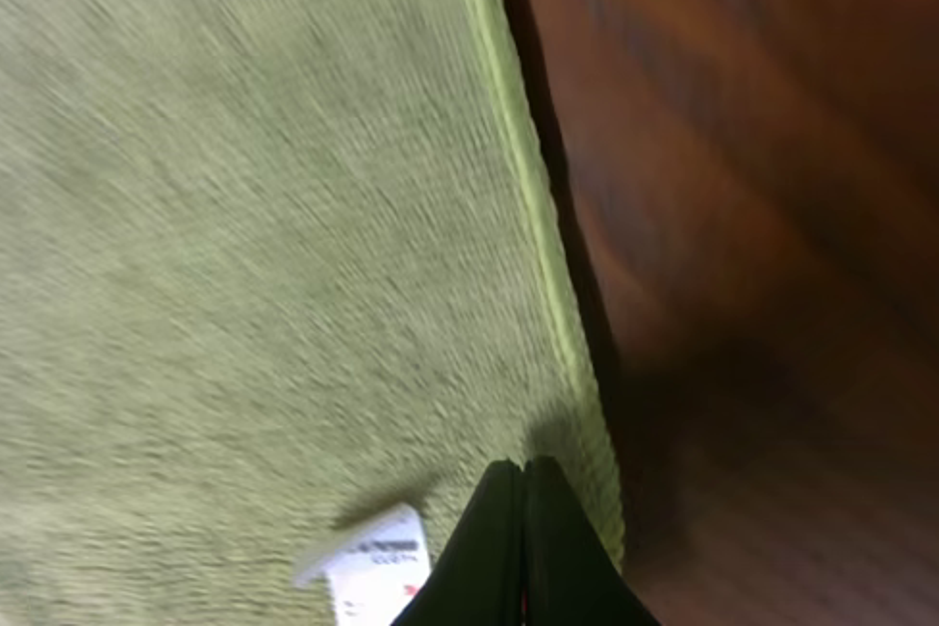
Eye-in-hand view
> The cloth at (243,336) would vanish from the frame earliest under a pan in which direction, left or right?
right
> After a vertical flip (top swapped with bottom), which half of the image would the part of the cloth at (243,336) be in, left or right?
left
